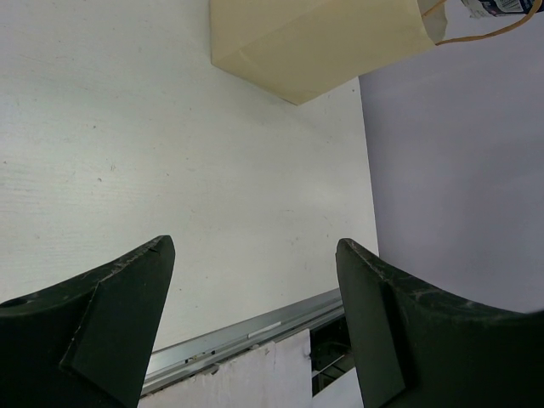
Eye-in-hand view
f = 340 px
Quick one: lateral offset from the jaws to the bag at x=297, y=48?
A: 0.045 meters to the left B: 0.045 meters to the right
B
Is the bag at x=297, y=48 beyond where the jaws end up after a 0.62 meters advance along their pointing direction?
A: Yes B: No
B
